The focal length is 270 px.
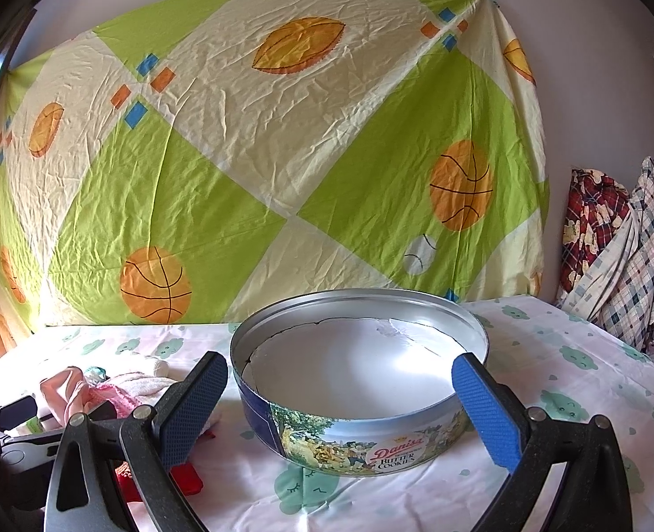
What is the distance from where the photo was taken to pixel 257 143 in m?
0.36

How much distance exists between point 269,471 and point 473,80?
650 mm

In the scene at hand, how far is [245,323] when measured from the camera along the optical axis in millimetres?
299

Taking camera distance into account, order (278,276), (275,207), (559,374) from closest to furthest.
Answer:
(559,374), (275,207), (278,276)

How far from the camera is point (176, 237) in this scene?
379 mm

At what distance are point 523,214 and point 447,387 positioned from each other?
0.38 m

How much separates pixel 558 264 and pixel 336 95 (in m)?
0.64

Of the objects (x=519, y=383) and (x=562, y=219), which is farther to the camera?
(x=562, y=219)

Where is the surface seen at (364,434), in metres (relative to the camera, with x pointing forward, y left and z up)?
(0.146, -0.023, -0.105)

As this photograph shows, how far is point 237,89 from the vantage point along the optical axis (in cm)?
33.8

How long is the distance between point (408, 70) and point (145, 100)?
1.456ft

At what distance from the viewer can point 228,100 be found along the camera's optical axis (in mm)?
340

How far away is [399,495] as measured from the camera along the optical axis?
13.5 cm

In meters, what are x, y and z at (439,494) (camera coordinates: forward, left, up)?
(0.129, -0.078, -0.161)

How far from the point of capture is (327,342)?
14.29 inches

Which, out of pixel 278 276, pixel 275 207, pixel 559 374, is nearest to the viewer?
pixel 559 374

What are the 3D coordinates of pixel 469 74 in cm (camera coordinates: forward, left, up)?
(37.4, -26.9, 37.6)

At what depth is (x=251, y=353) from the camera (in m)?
0.31

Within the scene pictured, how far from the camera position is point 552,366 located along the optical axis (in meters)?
0.24

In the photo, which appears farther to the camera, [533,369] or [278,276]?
[278,276]

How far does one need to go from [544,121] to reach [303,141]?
551 millimetres

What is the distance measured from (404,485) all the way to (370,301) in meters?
0.28

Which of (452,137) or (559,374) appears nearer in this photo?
(559,374)
